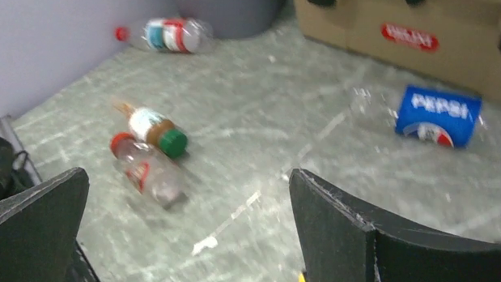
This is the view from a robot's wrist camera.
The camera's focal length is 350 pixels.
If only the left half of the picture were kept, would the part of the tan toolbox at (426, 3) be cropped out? Yes
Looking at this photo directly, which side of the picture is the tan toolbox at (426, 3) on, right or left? Right
